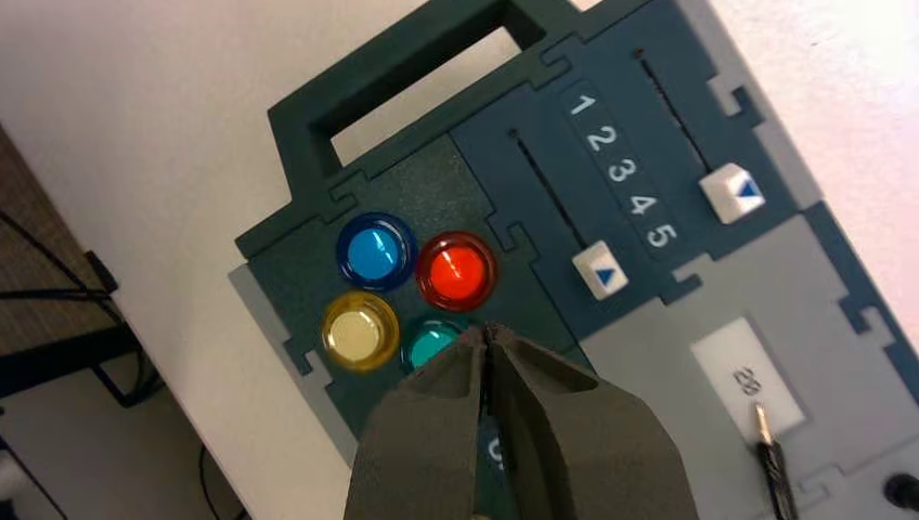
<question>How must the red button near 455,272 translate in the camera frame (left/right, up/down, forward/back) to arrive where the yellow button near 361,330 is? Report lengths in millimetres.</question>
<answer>37 left, 23 down, 4 forward</answer>
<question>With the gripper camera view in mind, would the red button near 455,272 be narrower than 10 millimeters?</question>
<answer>no</answer>
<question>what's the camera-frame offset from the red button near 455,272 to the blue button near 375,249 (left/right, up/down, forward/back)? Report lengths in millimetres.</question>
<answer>31 left, 9 up, 1 forward</answer>
